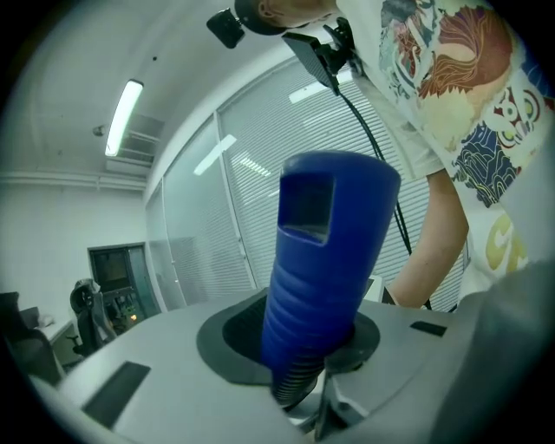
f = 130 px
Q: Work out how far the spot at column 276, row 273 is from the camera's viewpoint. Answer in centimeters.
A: That's 7.3 cm.
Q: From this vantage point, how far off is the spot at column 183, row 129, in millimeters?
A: Roughly 1358 mm.
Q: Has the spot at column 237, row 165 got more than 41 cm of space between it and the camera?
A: yes
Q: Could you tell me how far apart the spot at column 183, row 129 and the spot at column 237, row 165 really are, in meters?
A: ~1.420 m
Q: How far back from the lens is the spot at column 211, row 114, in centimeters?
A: Approximately 105.5 cm.
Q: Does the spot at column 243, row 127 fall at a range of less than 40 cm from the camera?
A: no
